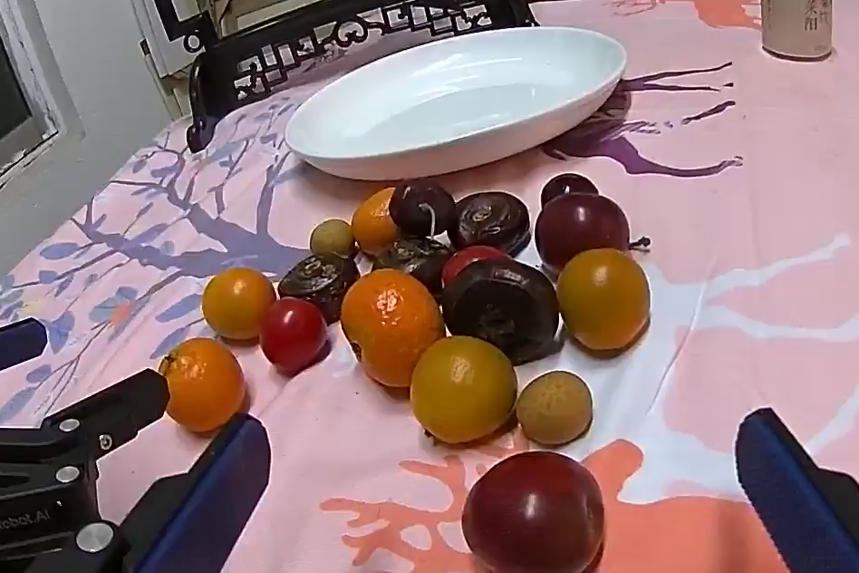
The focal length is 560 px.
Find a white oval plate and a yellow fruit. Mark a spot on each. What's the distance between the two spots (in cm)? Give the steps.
White oval plate: pixel (447, 105), depth ≈ 43.8 cm
Yellow fruit: pixel (461, 392), depth ≈ 17.7 cm
Difference across the image ≈ 17.0 cm
Depth difference = 43.8 − 17.7 = 26.1 cm
Straight-line distance = √(difference across the image² + depth difference²) = √(17.0² + 26.1²) = 31.1 cm
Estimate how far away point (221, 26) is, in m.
1.38
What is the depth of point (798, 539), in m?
0.08
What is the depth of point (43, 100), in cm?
101.5
